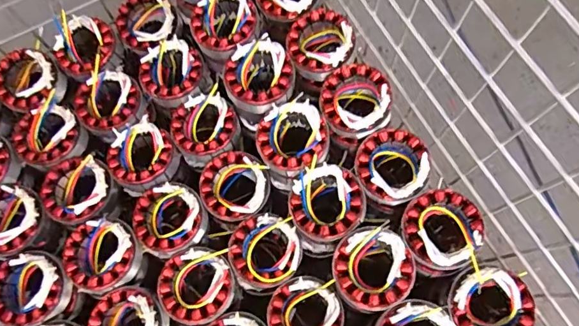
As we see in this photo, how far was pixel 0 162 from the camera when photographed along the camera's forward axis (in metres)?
0.577

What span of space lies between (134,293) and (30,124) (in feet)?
0.884

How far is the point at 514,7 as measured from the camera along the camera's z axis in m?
1.107

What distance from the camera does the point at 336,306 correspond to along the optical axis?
0.514 metres

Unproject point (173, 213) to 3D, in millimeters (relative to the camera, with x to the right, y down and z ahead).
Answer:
(-152, 66, 593)

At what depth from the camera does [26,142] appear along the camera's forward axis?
588 mm

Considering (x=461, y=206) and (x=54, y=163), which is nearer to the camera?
(x=461, y=206)

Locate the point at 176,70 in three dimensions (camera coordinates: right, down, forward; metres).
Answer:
(-0.160, -0.131, 0.639)

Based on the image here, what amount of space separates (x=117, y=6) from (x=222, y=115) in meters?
0.235

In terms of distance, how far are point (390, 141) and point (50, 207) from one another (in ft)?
1.395

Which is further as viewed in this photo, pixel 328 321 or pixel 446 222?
pixel 446 222

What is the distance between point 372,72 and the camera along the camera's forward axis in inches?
21.20

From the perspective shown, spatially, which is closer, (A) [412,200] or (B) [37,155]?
(A) [412,200]

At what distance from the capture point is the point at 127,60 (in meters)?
0.670

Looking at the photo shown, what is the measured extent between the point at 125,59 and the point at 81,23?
0.073 m

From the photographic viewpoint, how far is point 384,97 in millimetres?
524

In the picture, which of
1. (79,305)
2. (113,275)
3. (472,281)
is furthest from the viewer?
(79,305)

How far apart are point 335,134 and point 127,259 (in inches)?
11.63

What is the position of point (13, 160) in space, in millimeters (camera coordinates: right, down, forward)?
(-356, -3, 583)

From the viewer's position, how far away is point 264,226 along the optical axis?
0.550 metres

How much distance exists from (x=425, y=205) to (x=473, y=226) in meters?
0.056

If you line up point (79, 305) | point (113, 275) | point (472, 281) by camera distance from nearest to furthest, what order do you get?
point (472, 281) < point (113, 275) < point (79, 305)

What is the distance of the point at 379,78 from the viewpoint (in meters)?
0.540
